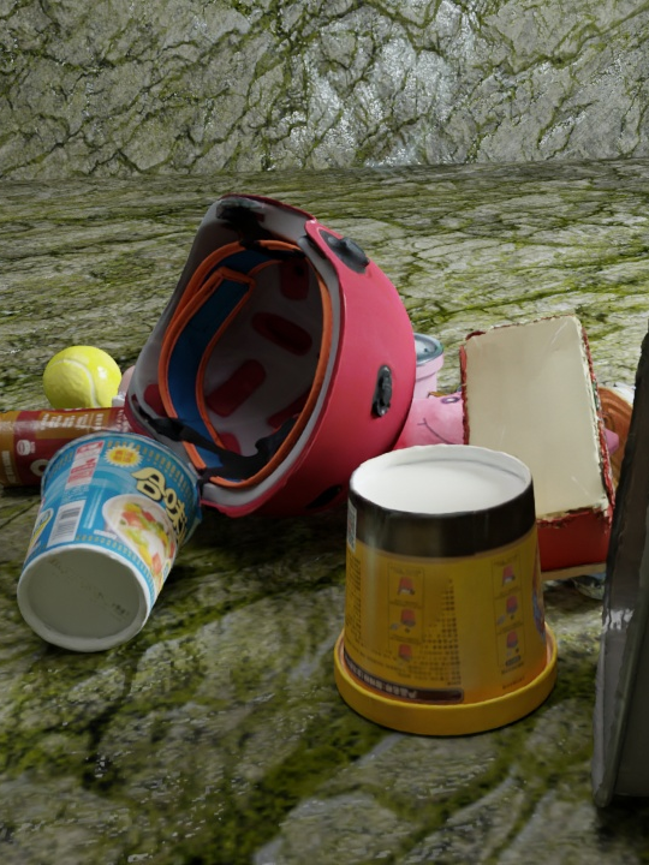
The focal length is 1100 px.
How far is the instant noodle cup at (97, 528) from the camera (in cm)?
64.2
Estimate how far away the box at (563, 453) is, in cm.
68.2
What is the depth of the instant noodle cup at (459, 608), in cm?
57.0
